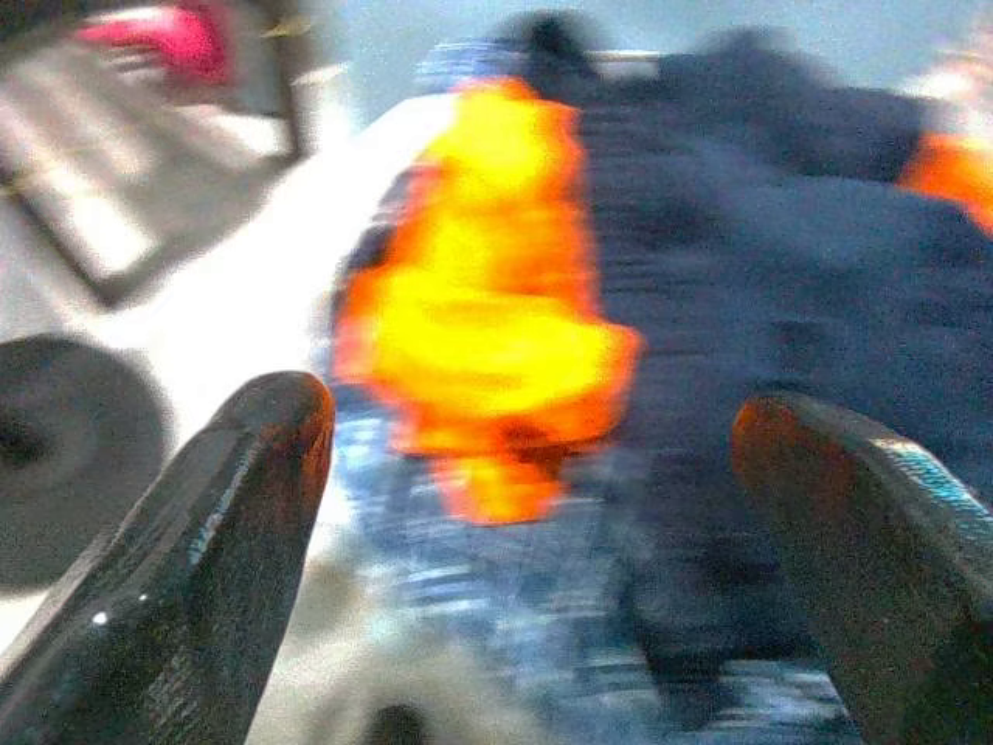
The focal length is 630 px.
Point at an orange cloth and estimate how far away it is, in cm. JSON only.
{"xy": [481, 349], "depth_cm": 19.2}
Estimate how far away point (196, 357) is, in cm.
85.9
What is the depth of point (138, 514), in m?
0.063
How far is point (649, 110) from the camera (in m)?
0.266
